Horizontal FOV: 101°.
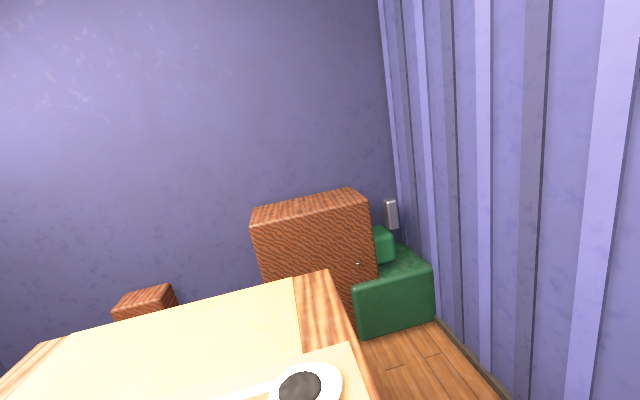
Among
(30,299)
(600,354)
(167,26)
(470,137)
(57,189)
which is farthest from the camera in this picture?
(30,299)

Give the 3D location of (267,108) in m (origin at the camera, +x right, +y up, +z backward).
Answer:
(-0.331, 0.577, -1.663)

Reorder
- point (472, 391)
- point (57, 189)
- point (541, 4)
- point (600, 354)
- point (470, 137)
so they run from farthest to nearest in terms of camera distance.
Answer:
point (57, 189), point (472, 391), point (470, 137), point (600, 354), point (541, 4)

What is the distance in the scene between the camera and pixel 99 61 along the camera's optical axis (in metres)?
1.454

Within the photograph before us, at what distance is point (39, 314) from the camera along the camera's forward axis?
1730 mm

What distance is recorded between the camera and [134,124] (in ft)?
5.109

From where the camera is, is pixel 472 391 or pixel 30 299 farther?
pixel 30 299

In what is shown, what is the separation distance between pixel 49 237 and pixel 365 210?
6.373 ft

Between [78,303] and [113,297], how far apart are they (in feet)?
0.699

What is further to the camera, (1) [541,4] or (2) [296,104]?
(2) [296,104]

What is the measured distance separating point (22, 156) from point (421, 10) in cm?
227.2

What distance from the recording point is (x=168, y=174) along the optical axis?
165.7cm

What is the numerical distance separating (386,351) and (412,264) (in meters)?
0.559

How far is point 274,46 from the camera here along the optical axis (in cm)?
158.4

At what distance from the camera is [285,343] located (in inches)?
33.44

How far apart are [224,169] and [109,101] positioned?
718 millimetres

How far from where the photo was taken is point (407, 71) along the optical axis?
1477 mm

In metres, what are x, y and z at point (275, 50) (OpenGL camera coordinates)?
(-0.268, 0.902, -1.591)

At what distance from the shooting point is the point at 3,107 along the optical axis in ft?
4.691

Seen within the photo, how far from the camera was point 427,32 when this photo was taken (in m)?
1.239

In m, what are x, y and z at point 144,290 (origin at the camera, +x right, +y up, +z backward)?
(-1.186, -0.612, -1.782)

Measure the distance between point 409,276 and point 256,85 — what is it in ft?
4.974

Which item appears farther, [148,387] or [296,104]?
[296,104]
